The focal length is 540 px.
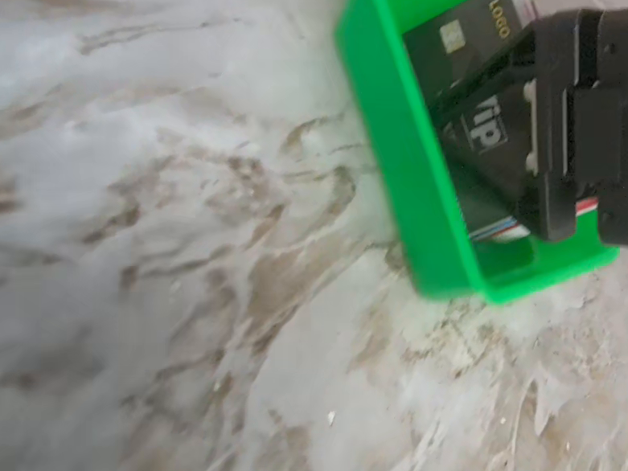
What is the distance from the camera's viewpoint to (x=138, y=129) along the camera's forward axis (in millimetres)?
181

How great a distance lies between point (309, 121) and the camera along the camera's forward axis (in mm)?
209

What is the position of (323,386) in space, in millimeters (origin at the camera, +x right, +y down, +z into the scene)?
(5, 46, 180)

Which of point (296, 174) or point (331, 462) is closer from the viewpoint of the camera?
point (331, 462)

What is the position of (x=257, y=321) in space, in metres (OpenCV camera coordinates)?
(-0.015, 0.025, 0.178)

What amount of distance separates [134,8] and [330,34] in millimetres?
70

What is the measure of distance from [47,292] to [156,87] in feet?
0.216

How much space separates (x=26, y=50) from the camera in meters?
0.176

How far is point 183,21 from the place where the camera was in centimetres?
19.9

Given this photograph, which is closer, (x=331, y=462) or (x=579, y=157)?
(x=579, y=157)

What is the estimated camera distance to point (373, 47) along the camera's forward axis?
198mm

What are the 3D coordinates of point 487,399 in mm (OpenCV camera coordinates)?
(69, 62, 206)

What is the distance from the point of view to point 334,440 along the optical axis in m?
0.176

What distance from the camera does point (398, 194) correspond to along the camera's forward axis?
0.205 meters

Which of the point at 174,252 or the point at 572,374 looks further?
the point at 572,374

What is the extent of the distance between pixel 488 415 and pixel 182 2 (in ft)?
0.581

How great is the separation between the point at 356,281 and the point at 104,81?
9.4 cm

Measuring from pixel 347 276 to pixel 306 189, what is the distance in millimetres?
32

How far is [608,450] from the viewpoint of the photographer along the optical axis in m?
0.227

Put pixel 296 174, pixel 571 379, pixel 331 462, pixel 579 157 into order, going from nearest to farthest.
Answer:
pixel 579 157 → pixel 331 462 → pixel 296 174 → pixel 571 379

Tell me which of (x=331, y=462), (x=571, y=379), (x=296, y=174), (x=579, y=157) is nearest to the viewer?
(x=579, y=157)

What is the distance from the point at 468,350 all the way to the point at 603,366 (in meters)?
0.090

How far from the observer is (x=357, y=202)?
0.682 feet
